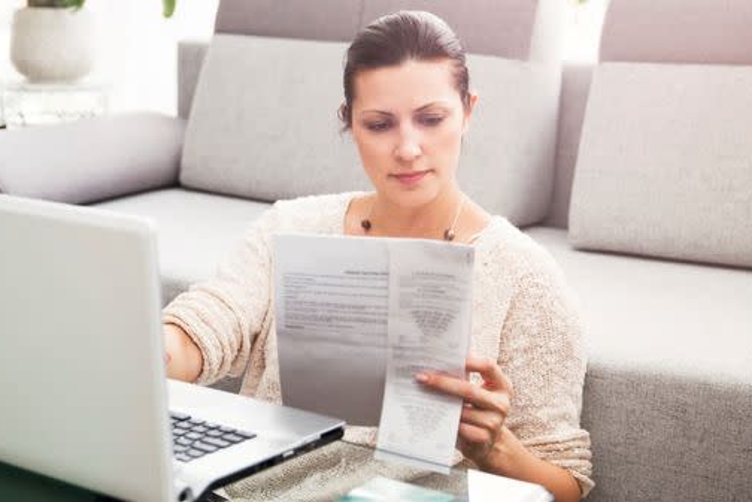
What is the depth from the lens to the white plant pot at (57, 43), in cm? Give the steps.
Edges: (9, 45), (94, 45)
Actual size across the line of sight ≈ 20.4 cm
Size in pixels = 94 - 9 = 85 px
Focal length ≈ 1210 px
Distance = focal length * actual size / size in pixels = 1210 * 20.4 / 85 = 290.4 cm
